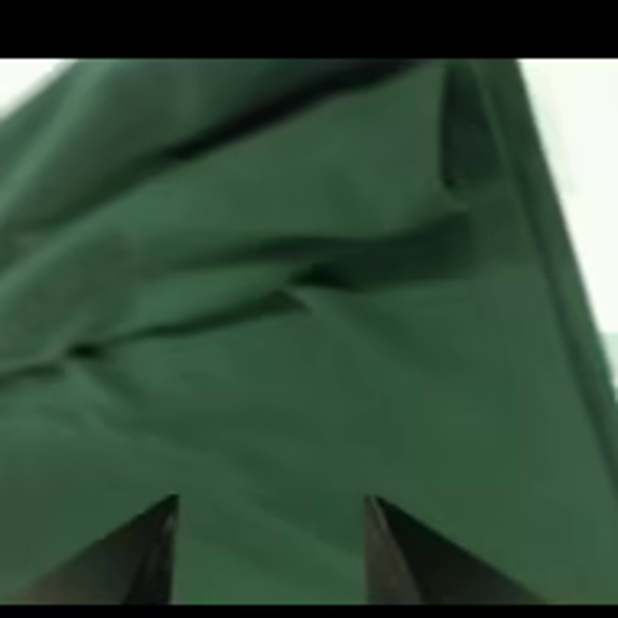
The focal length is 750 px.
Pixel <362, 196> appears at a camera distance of 273 millimeters.
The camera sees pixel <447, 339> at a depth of 270 millimeters.
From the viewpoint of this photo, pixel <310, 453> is 302 millimeters away.
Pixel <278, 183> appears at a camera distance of 284 millimeters.
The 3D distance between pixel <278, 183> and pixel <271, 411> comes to 93 millimeters.
